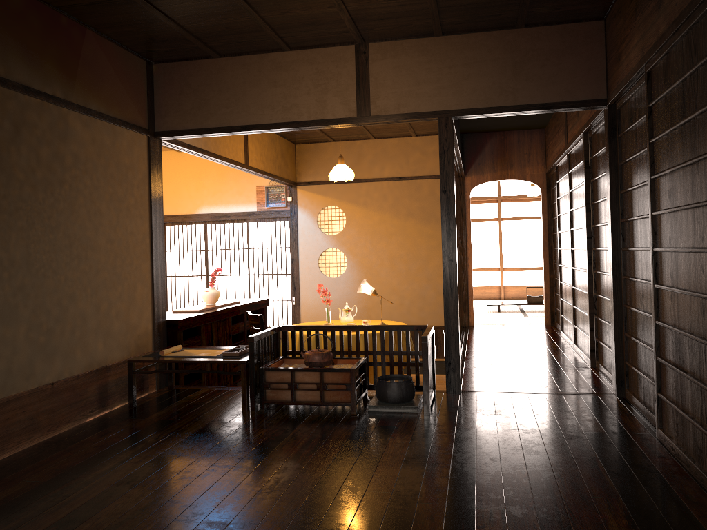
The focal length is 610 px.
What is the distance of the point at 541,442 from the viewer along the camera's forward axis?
3256mm

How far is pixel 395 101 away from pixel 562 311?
376cm

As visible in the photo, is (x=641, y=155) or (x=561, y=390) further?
(x=561, y=390)

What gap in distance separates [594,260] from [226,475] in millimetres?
3638

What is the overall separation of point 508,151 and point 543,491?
6.11 m

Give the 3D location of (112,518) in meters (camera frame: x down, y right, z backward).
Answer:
(1.09, -0.97, -2.46)

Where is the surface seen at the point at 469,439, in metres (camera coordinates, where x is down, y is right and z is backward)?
(1.05, 0.63, -3.35)

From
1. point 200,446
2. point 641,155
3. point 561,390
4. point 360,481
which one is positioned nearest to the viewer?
point 360,481

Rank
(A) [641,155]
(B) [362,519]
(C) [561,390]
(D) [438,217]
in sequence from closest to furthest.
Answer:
(B) [362,519], (A) [641,155], (C) [561,390], (D) [438,217]

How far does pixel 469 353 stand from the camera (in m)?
6.07

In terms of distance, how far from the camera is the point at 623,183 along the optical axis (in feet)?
13.5

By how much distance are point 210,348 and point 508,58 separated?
3053 mm

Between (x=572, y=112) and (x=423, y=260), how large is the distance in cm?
314

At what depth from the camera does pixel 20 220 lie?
3447mm

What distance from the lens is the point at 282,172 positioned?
8127mm

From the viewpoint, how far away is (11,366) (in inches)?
132

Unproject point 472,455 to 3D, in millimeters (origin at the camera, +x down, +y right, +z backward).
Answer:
(1051, 602, -3093)

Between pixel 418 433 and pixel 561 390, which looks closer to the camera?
pixel 418 433

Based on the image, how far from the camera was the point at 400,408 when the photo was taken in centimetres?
395

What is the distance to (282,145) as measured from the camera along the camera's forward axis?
816 centimetres

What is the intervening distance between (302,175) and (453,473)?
20.7 feet

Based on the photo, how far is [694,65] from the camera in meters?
2.57

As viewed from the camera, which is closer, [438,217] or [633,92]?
[633,92]
